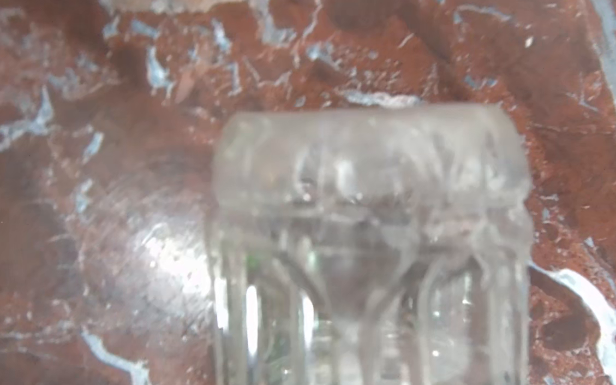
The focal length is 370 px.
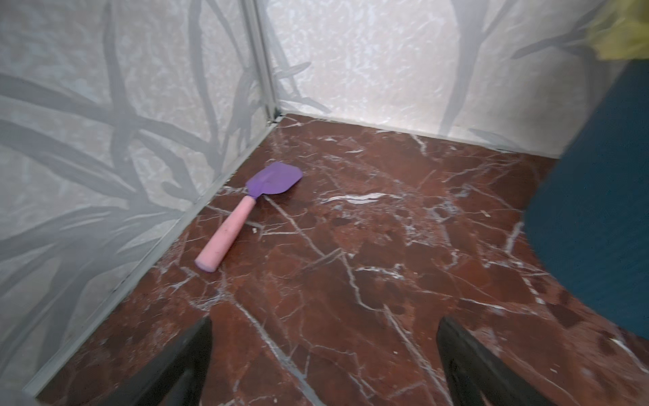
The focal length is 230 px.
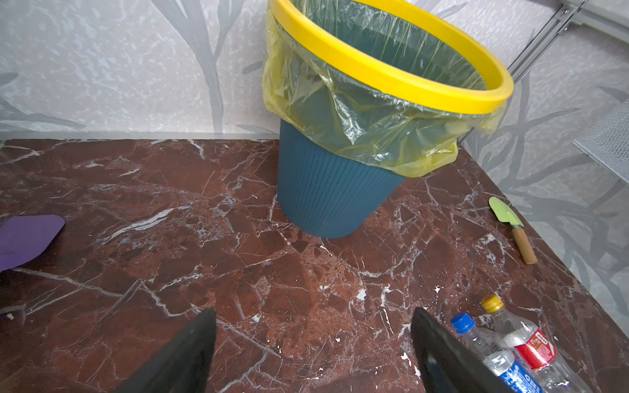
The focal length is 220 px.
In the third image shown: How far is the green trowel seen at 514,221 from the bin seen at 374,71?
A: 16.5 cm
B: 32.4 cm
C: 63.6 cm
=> C: 63.6 cm
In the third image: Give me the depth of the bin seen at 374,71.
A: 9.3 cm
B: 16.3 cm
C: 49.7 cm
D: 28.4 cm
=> B: 16.3 cm
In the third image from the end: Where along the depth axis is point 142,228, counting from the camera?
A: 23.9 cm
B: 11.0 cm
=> B: 11.0 cm
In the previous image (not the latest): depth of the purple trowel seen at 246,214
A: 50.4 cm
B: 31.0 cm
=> B: 31.0 cm
